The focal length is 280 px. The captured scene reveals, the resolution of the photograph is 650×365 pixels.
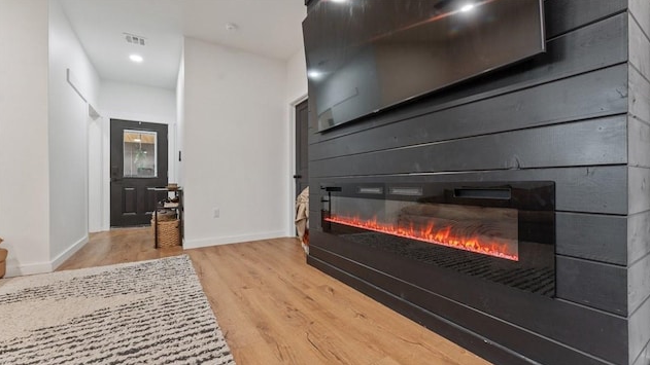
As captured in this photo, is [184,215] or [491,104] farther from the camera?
[184,215]

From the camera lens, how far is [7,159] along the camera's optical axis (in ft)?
7.80

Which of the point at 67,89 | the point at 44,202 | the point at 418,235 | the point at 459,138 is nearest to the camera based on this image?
the point at 459,138

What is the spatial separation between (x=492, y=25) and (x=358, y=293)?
63.7 inches

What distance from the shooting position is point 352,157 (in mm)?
2002

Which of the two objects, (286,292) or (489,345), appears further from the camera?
(286,292)

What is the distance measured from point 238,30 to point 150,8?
865mm

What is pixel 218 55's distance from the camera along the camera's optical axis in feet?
11.9

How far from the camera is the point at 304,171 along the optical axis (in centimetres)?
383

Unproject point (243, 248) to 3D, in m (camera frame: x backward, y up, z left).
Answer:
(-3.33, -0.77, 0.95)

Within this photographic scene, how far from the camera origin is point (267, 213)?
3.93 metres

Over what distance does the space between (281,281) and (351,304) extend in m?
0.67

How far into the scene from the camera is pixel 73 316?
1596mm

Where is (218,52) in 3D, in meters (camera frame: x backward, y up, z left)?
(-3.62, 1.66, 1.35)

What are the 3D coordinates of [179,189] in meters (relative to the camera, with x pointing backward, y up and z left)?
(-3.86, -0.10, 1.97)

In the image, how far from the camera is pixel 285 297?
6.08 ft

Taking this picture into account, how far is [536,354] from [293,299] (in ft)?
4.15

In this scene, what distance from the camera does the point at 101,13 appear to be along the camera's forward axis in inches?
116

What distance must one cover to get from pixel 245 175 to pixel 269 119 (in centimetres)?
85

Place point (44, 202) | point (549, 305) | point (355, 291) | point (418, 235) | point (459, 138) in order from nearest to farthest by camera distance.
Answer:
point (549, 305)
point (459, 138)
point (418, 235)
point (355, 291)
point (44, 202)

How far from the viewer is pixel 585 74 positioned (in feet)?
2.88

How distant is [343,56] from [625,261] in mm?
1736

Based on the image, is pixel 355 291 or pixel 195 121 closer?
pixel 355 291
